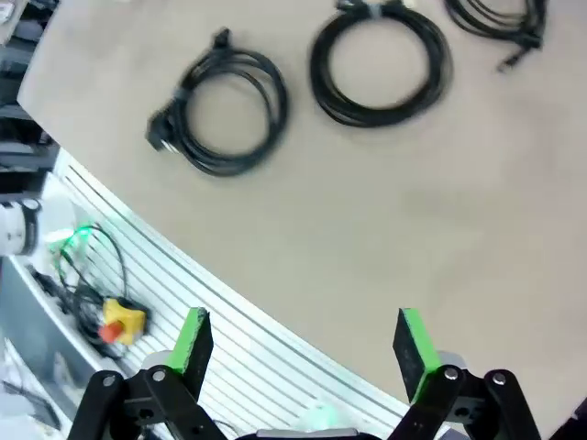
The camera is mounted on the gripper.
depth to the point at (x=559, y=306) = 28.6 centimeters
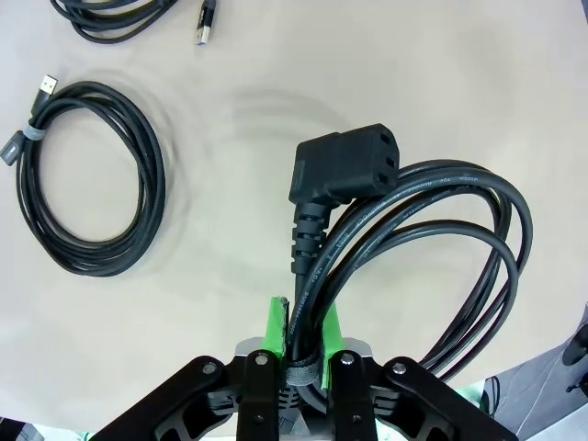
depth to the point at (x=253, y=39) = 19.9 centimeters
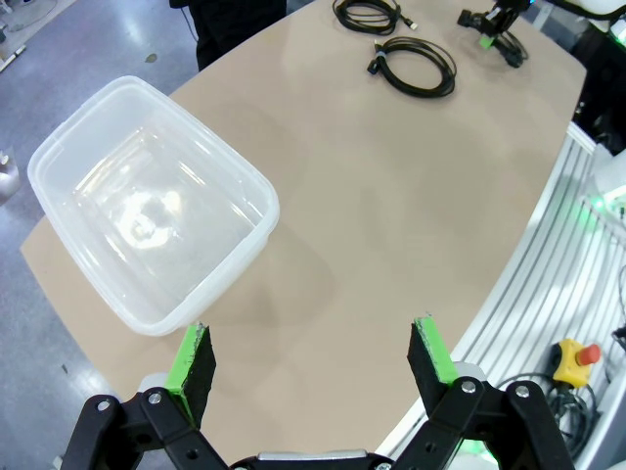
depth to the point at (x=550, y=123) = 57.5 centimeters
